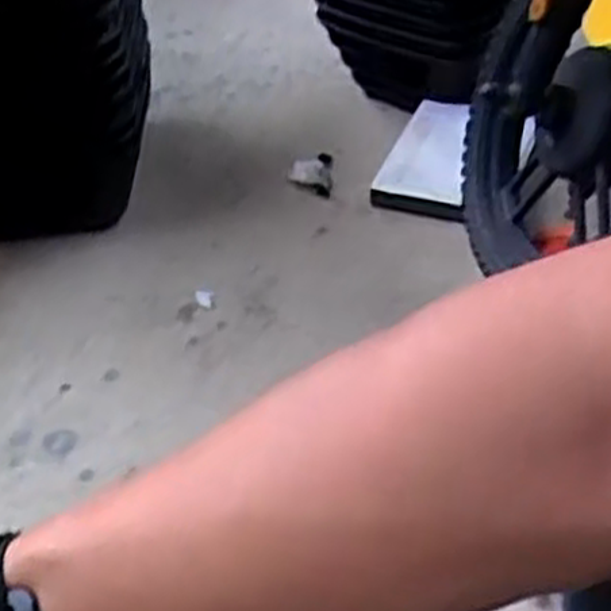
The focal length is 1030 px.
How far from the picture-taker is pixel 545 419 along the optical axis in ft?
0.848

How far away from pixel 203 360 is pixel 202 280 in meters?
0.120

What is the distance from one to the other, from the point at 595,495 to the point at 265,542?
87 mm

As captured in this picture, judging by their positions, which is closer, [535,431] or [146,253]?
[535,431]

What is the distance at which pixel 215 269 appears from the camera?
1.114 meters

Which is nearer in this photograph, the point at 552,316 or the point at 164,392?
the point at 552,316

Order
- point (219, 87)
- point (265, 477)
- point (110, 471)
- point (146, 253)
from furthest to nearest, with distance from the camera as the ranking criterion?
1. point (219, 87)
2. point (146, 253)
3. point (110, 471)
4. point (265, 477)

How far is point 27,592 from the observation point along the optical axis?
30.2cm

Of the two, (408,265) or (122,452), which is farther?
(408,265)

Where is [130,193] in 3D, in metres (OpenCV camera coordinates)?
(-0.202, -0.129, 1.175)

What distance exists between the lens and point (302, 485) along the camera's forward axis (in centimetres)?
27.7

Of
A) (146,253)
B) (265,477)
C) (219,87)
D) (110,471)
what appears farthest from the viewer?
(219,87)

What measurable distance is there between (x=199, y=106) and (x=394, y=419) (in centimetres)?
123.2

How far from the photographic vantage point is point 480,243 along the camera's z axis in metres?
1.075

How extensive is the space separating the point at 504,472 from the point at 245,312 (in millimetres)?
850

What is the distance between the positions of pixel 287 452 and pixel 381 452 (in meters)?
0.026

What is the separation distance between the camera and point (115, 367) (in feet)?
3.417

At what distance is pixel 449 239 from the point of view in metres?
1.199

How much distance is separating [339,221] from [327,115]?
10.51 inches

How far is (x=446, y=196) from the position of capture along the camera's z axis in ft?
3.839

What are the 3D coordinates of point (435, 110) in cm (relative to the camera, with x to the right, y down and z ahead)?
(16.6, -25.0, 132.5)

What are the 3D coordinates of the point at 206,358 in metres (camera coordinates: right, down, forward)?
(-0.100, 0.053, 1.025)

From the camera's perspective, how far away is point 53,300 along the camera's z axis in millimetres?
1119
